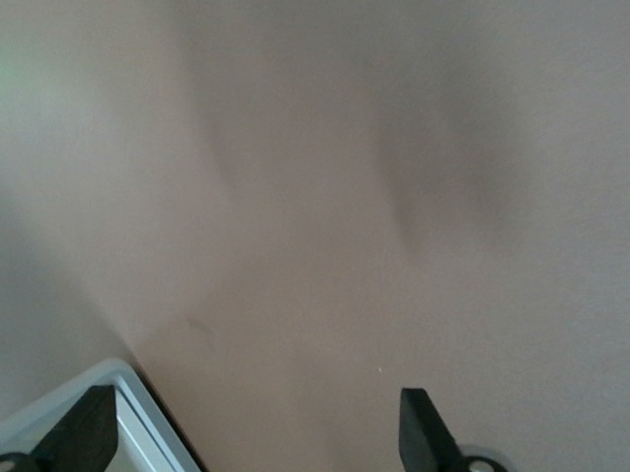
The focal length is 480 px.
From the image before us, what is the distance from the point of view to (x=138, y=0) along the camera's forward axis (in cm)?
26.2

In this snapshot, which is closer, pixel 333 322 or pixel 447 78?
pixel 447 78

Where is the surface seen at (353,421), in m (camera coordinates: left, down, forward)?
(-0.021, 0.103, 0.269)

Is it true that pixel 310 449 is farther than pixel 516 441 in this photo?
Yes

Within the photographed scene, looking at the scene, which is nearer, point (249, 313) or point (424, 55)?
point (424, 55)

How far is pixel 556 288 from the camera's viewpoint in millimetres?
205

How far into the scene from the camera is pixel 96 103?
0.297m

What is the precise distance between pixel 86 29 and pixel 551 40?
255 mm

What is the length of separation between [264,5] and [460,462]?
0.209 m

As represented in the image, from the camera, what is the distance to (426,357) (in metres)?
0.239

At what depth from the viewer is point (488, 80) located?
0.195 m

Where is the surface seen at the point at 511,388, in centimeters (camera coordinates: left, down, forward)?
(-8.9, 6.9, 22.4)

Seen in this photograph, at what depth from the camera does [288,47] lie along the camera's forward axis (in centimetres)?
23.0

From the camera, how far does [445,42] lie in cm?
19.9

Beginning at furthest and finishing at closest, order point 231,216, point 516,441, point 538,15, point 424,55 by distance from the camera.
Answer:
point 231,216, point 516,441, point 424,55, point 538,15

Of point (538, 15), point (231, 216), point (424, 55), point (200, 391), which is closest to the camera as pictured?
point (538, 15)

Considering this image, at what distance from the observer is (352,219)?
0.780ft

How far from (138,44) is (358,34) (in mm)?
135

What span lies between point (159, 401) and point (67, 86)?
22.8 cm

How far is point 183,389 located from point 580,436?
23.7 centimetres

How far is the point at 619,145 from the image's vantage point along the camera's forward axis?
0.182 m

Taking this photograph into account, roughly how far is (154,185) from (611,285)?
0.242 meters

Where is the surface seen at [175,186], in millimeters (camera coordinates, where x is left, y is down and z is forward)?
(84, -29, 284)
